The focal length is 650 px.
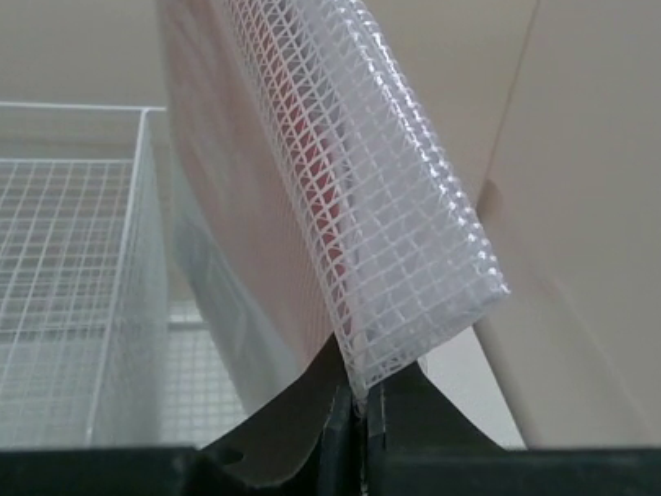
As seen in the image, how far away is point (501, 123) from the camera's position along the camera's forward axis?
0.614m

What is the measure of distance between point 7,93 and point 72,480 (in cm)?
55.1

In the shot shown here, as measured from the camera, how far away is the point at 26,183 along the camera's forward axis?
1.730 feet

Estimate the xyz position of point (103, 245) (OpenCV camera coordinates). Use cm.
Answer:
(-19.4, -0.2, 57.8)

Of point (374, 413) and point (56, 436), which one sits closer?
point (374, 413)

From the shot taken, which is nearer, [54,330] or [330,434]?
[330,434]

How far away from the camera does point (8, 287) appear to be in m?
0.599

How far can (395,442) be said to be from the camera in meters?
0.077

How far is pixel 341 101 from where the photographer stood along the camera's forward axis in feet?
0.374

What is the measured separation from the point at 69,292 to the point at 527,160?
434 mm

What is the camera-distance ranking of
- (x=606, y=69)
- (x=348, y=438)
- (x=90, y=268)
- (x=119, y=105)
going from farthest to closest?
(x=90, y=268) → (x=119, y=105) → (x=606, y=69) → (x=348, y=438)

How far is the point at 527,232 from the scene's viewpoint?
1.913 feet

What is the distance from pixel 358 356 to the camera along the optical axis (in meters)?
0.105

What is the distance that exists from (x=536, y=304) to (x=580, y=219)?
10.8 centimetres

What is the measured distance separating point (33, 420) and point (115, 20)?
1.097 feet

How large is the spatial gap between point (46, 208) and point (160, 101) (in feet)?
0.412

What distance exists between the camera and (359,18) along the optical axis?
11.5 cm

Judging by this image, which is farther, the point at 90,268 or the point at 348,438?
the point at 90,268

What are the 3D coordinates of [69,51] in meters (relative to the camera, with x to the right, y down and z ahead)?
(-0.195, -0.148, 0.503)

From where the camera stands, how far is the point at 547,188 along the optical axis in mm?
542

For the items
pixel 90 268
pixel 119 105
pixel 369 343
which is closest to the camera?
pixel 369 343

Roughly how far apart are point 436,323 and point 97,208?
49.3 centimetres

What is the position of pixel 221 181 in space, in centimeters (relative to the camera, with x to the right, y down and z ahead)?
(-3.7, -2.3, 22.7)
